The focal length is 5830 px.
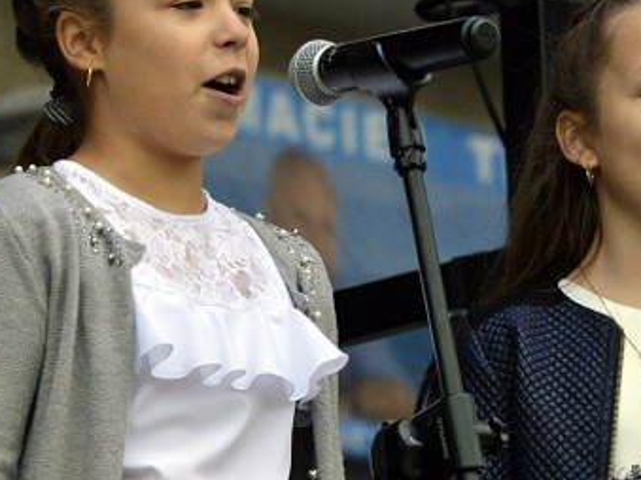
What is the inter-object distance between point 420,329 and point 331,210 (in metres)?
8.32

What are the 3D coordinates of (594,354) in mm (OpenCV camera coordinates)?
(309, 129, 6566)

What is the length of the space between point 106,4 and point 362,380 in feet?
31.9

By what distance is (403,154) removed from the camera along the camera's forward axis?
578cm

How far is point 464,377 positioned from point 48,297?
0.95 meters

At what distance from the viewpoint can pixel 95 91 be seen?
6269mm

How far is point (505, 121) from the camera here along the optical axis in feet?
26.7

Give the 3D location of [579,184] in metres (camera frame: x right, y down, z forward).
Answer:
(0.31, -0.07, 7.02)

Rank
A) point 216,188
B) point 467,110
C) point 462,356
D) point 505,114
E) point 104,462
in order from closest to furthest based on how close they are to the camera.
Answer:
1. point 104,462
2. point 462,356
3. point 505,114
4. point 467,110
5. point 216,188

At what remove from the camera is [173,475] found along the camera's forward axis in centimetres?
577

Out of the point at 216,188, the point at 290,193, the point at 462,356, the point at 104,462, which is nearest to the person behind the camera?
the point at 104,462

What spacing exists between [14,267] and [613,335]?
1014mm

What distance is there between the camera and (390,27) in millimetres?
15952

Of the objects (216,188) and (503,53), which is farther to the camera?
(216,188)

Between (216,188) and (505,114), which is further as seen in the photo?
(216,188)

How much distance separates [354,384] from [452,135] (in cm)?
378

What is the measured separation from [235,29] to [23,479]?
0.68m

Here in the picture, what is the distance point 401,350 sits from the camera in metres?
12.7

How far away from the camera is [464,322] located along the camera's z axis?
7.02 metres

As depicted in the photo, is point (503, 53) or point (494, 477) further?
point (503, 53)

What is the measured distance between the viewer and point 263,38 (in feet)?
44.2

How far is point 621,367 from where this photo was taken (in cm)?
656

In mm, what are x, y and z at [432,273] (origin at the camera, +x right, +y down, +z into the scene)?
(107, 32, 5598)
